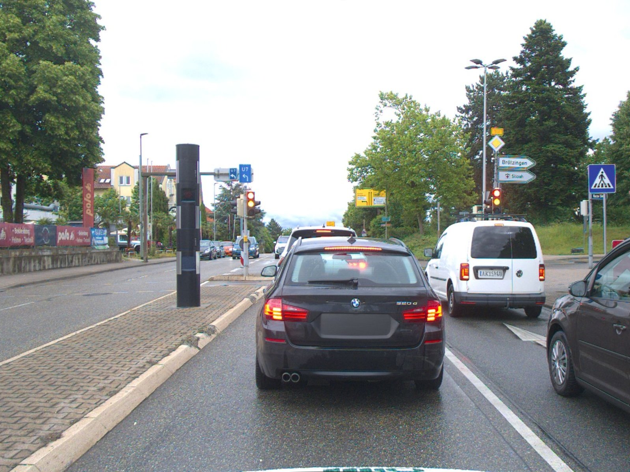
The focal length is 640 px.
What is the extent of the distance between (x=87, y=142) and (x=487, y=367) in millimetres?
36207

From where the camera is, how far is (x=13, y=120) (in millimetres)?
35752

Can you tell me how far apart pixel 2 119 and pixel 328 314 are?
3556 cm

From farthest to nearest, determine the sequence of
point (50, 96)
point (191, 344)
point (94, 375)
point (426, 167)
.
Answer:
point (426, 167) → point (50, 96) → point (191, 344) → point (94, 375)

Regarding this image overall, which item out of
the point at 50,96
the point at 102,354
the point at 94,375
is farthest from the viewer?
the point at 50,96

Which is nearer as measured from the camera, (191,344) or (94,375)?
(94,375)

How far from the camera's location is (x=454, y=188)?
5455 centimetres

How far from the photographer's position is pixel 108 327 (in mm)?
9587

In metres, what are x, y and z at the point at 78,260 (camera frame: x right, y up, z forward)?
(-12.43, -1.23, 34.05)

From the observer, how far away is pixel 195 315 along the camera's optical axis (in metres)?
11.0

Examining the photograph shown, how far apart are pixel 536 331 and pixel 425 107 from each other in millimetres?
48101

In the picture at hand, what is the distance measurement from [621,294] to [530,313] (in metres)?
6.53

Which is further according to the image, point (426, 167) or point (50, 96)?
point (426, 167)

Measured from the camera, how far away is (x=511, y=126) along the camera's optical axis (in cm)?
6174

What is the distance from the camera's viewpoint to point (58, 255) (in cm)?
3136

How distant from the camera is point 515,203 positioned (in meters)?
61.3

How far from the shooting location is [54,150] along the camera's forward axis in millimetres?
38271

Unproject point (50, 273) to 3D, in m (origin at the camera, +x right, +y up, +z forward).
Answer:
(-11.36, -1.55, 27.88)

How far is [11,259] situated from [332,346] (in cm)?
2460

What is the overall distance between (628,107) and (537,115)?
25.3 ft

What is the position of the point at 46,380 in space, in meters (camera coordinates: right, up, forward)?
(-2.54, -1.31, 6.15)

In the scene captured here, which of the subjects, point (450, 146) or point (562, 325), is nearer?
point (562, 325)

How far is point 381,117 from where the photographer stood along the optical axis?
55.5m
